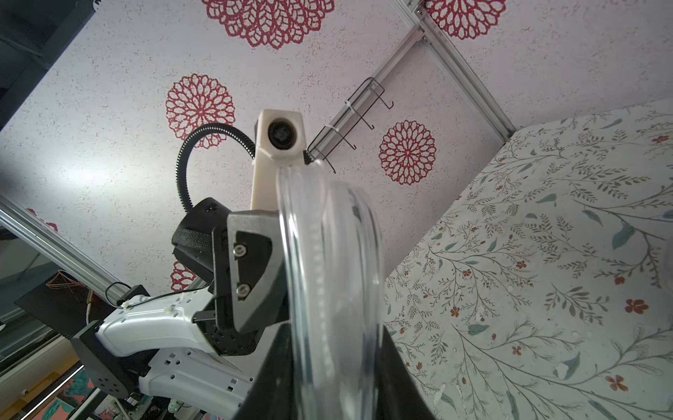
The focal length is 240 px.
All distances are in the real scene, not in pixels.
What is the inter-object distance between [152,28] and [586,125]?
3.178ft

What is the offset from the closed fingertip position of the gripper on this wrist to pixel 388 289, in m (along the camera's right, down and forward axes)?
(0.141, 0.150, 0.506)

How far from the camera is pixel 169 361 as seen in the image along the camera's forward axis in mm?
359

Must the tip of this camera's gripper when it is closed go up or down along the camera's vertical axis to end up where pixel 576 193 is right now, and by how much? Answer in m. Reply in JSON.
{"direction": "up", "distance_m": 0.070}

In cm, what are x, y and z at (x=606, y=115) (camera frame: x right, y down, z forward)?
(51.1, -15.8, 43.7)

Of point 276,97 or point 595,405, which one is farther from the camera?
point 276,97

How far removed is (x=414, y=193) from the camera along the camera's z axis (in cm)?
69.7

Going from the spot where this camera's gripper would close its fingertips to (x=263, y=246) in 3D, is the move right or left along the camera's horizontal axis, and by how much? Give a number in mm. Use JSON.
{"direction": "left", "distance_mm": 42}

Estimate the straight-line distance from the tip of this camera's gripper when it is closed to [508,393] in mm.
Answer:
323

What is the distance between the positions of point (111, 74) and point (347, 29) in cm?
59.1

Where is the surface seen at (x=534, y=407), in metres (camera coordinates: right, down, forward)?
(0.221, 0.207, 0.257)

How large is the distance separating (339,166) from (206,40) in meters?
0.44

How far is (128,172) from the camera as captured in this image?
23.58 inches

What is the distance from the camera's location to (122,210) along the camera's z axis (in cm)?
61.0

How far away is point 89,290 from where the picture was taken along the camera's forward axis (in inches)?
26.65

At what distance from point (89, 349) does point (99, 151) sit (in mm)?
483

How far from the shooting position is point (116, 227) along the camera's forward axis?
2.013ft

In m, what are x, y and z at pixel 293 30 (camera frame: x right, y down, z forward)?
(-0.101, -0.418, 0.600)

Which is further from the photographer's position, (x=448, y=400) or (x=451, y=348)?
(x=451, y=348)

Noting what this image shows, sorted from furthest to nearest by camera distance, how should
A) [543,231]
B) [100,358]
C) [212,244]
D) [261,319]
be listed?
[543,231]
[100,358]
[212,244]
[261,319]

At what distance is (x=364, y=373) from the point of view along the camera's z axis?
7.6 cm

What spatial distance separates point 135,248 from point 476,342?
0.80 m

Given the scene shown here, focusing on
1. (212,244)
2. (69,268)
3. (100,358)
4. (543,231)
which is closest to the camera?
(212,244)

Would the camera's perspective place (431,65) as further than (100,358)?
Yes

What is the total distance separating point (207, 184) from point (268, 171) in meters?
0.54

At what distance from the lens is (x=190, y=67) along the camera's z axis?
58.4 centimetres

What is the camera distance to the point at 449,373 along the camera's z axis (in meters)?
0.35
